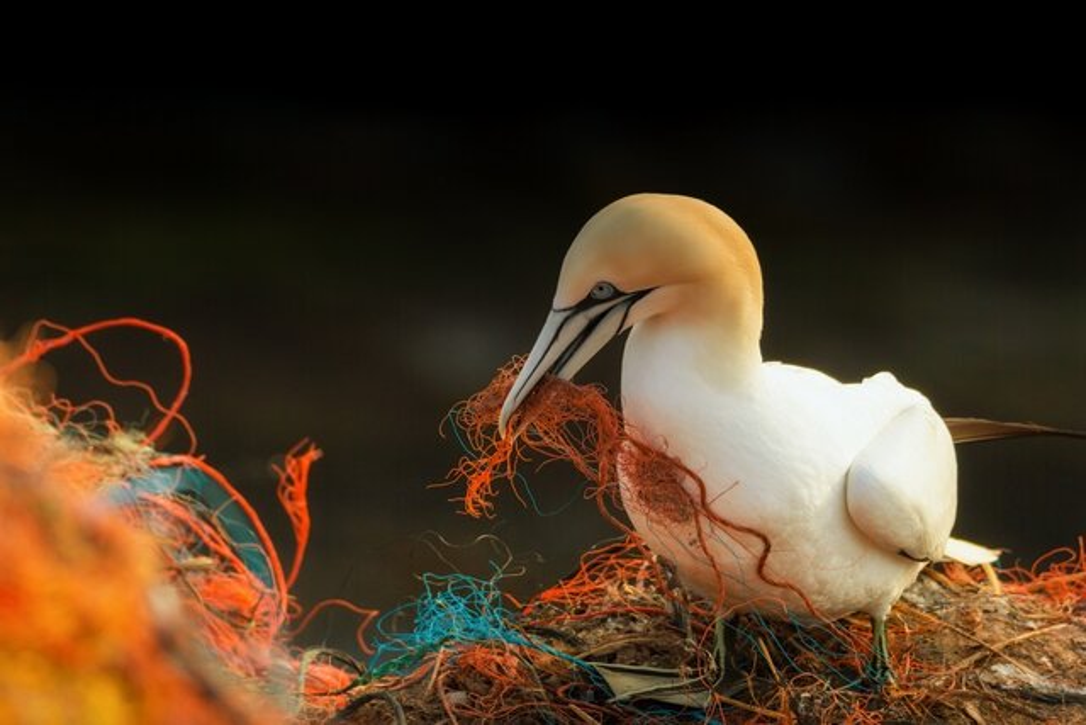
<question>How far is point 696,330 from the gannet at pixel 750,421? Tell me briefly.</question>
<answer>My estimate is 0.08 m.</answer>
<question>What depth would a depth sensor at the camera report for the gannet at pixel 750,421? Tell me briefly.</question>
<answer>Roughly 1.74 m from the viewpoint.</answer>
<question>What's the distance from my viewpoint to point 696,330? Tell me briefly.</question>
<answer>Maybe 1.73 m.</answer>
